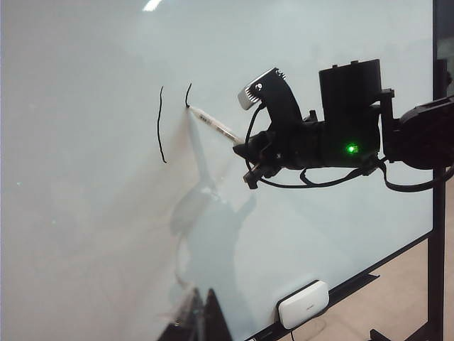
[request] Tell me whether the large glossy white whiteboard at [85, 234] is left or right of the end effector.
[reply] Left
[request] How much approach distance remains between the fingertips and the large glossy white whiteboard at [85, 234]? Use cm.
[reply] Around 31.1 cm
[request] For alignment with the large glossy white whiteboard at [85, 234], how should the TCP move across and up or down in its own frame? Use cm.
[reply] 21.5 cm to the left, 23.8 cm down
